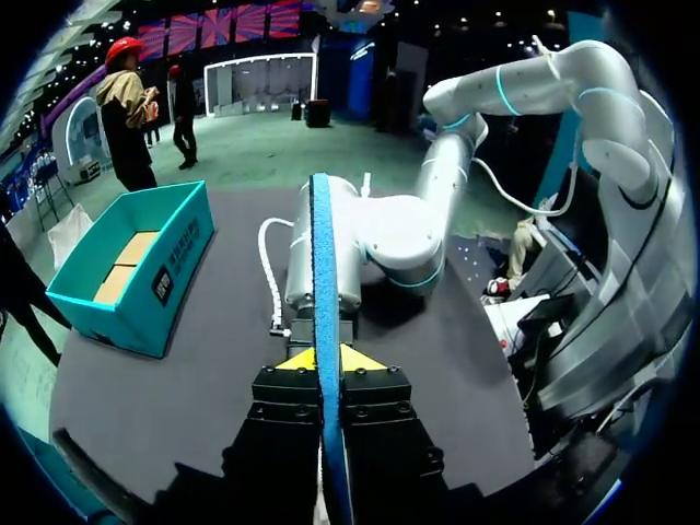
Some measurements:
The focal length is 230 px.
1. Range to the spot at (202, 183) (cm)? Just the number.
43.8
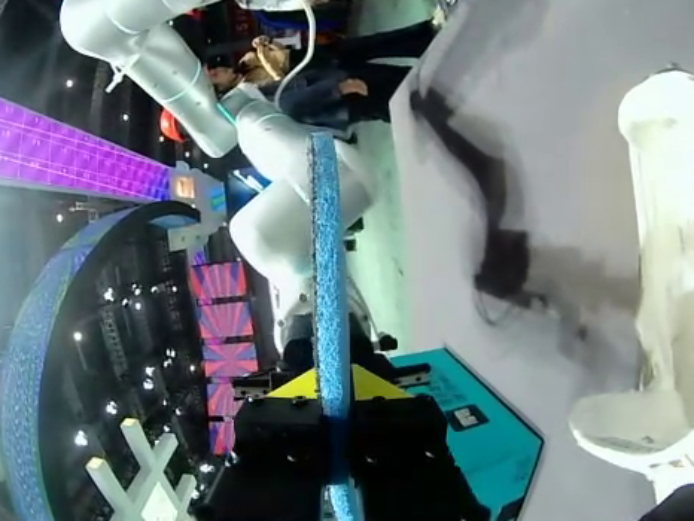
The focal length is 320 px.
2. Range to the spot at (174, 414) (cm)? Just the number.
568.5
